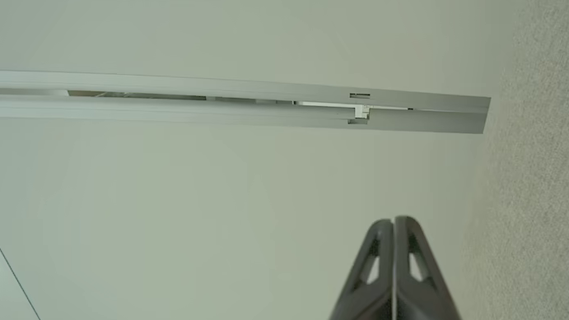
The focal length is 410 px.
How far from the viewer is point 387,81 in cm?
69.3

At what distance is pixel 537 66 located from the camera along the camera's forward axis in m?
0.251

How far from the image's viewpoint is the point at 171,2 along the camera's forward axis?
701 mm

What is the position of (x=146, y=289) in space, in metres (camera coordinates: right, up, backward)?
(-0.323, -0.312, -1.034)

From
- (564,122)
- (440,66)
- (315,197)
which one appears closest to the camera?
(564,122)

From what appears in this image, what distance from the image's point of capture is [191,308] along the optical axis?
1044mm

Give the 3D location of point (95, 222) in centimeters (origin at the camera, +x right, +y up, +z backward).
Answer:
(-39.0, -13.6, -95.2)

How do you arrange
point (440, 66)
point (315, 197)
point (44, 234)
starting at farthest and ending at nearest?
point (44, 234)
point (315, 197)
point (440, 66)

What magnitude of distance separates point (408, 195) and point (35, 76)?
70.1 cm

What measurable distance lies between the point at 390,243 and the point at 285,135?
699 mm

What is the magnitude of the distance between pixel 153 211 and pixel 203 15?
426mm

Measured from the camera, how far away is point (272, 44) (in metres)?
0.702

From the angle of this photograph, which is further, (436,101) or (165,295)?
(165,295)

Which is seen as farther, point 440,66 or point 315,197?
point 315,197

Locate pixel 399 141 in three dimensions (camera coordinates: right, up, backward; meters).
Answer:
(0.217, 0.036, -0.752)

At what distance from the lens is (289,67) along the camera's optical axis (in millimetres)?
714

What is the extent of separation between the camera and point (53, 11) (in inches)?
29.38

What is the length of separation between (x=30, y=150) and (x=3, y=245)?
28.3cm

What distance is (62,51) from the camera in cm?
77.7

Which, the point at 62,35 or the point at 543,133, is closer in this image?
the point at 543,133

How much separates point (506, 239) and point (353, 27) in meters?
0.478

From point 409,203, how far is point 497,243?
52.8 centimetres

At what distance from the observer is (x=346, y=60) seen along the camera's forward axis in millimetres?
690
